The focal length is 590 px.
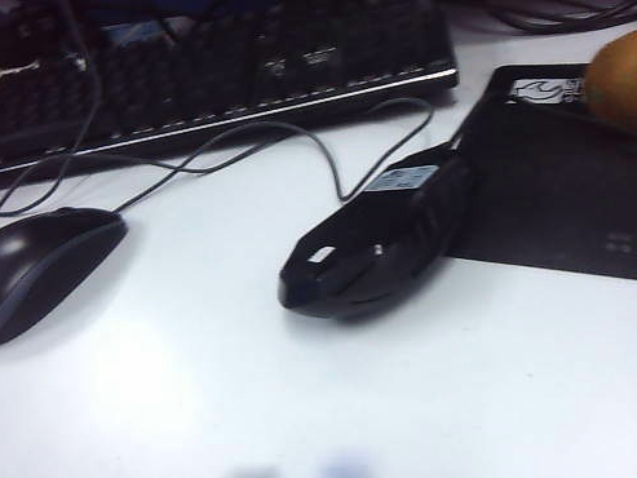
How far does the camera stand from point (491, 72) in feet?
1.404

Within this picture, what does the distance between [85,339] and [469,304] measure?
196 millimetres

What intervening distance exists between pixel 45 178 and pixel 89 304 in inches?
6.68

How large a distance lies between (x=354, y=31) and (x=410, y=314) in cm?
24.2

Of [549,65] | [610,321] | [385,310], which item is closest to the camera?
[610,321]

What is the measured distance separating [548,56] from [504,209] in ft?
0.602

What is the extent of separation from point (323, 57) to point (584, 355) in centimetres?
27.4

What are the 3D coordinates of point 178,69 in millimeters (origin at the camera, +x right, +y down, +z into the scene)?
(-105, -128, 453)

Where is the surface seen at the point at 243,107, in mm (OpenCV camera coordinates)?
(-51, -91, 411)

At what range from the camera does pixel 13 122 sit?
46.4 centimetres

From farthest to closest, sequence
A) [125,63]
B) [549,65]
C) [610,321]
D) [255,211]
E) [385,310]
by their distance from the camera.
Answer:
[125,63] → [549,65] → [255,211] → [385,310] → [610,321]

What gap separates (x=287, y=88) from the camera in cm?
40.8

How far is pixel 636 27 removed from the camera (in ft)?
1.407

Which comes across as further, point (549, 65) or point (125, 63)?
point (125, 63)

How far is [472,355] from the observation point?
0.243 meters

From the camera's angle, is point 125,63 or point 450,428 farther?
point 125,63

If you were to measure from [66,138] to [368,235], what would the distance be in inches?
11.39

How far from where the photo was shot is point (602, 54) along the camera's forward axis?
0.319m

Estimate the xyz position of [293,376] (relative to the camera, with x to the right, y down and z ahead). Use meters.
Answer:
(-0.011, 0.060, 0.258)

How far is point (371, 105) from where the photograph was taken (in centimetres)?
40.5

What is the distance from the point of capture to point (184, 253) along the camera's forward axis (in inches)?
13.72

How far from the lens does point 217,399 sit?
260 mm
